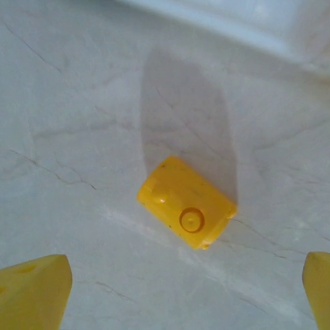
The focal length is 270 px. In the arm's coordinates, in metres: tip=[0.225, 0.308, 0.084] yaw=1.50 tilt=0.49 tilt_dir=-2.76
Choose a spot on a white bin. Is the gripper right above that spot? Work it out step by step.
White bin: at (240, 20)
Going straight down, the gripper lands at: (205, 233)
Gap right in the picture: about 0.018 m
Gap up in the picture: about 0.099 m
Picture right, in the arm's axes = (cos(yaw), sin(yaw)) = (cos(1.50), sin(1.50)) = (0.071, 0.997)
Picture up, in the arm's axes = (-sin(yaw), cos(yaw)) = (-0.997, 0.071)
Move = gap right * picture right + gap up * picture up = 0.018 * (0.071, 0.997) + 0.099 * (-0.997, 0.071) = (-0.097, 0.025) m
New position = tip + move = (0.225, 0.308) + (-0.097, 0.025) = (0.128, 0.333) m
Distance to move = sqrt((-0.097)^2 + 0.025^2) = 0.100 m
Lined up (within 0.02 m)? 0.100 >= 0.02, so no
